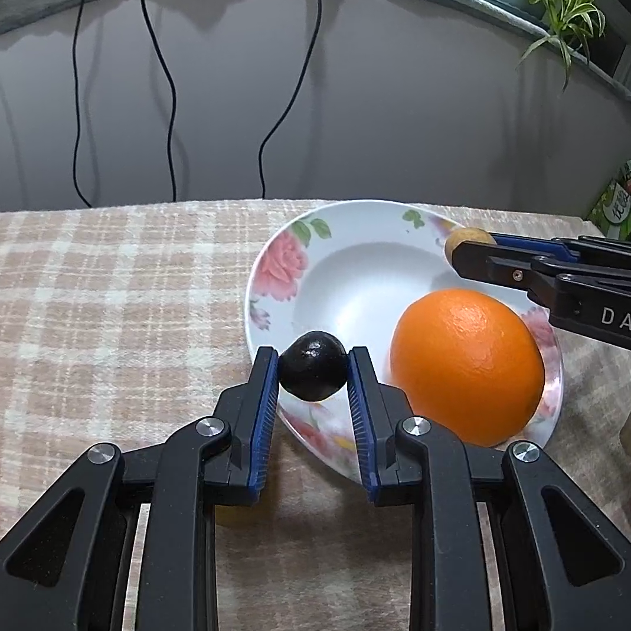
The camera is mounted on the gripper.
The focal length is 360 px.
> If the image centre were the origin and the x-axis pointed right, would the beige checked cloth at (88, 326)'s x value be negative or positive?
negative
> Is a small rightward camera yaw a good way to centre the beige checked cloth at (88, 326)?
no
